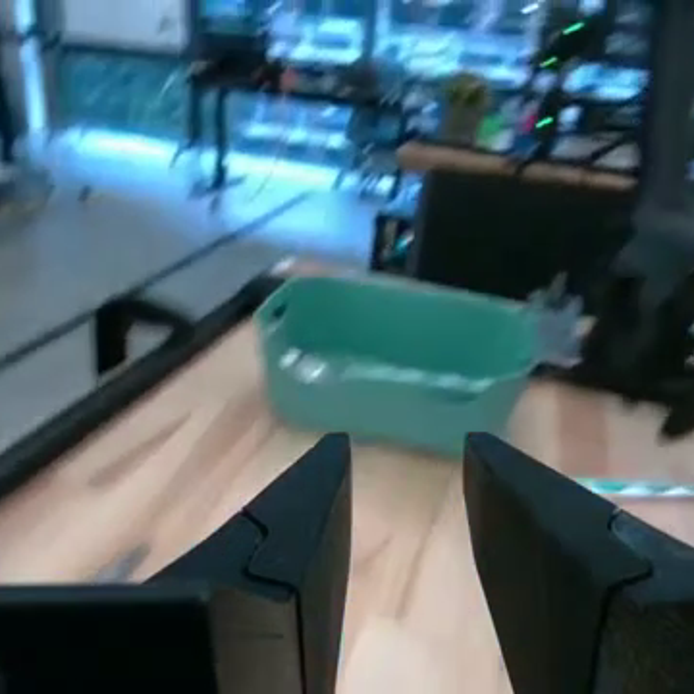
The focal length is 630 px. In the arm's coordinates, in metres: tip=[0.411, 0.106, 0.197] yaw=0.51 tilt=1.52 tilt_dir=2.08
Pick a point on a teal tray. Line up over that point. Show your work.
Teal tray: pixel (398, 357)
Where the gripper would land: below the picture
Offset right in the picture ≈ 0.042 m
Offset up in the picture ≈ 0.409 m
Picture right, in the arm's axes = (cos(yaw), sin(yaw)) = (cos(0.51), sin(0.51)) = (0.873, 0.488)
Picture up, in the arm's axes = (-sin(yaw), cos(yaw)) = (-0.488, 0.873)
Move = offset right × picture right + offset up × picture up = 0.042 × (0.873, 0.488) + 0.409 × (-0.488, 0.873) = (-0.163, 0.378) m
Goal = tip + move = (0.411, 0.106) + (-0.163, 0.378) = (0.248, 0.484) m
Distance to move = √((-0.163)² + 0.378²) = 0.412 m
Lined up already (within 0.02 m)? 0.412 ≥ 0.02, so no
